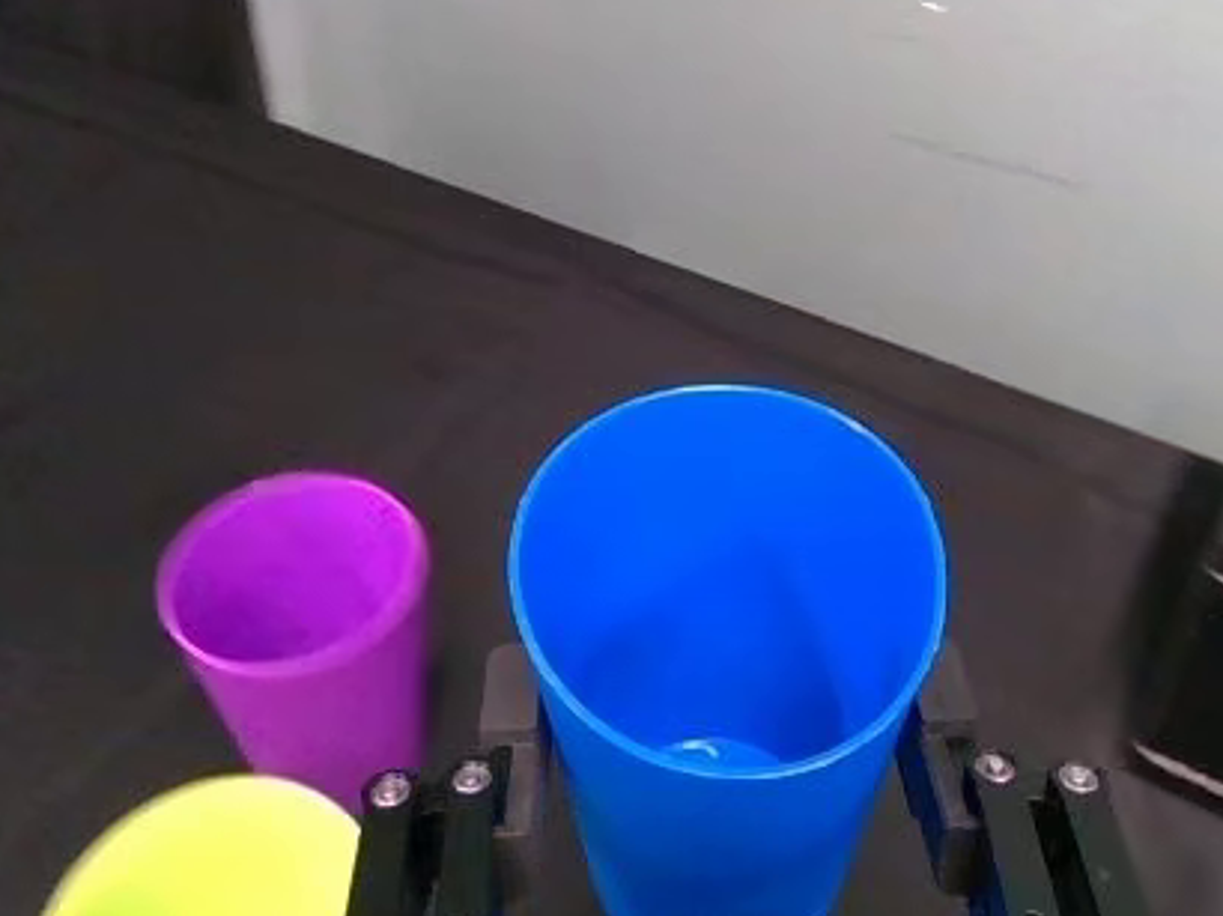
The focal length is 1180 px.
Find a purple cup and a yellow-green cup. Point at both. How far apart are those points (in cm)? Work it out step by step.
Purple cup: pixel (293, 580), depth ~ 32.6 cm
Yellow-green cup: pixel (207, 899), depth ~ 24.6 cm
Gap in the image plane ~ 4.9 cm
Depth gap = 32.6 - 24.6 = 8.0 cm
Total distance = sqrt(gap in the image plane**2 + depth gap**2) = sqrt(4.9**2 + 8.0**2) = 9.4 cm
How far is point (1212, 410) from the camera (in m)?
0.722
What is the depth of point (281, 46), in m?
1.067
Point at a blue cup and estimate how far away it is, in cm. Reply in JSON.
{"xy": [726, 556], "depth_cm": 18.3}
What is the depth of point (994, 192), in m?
0.733
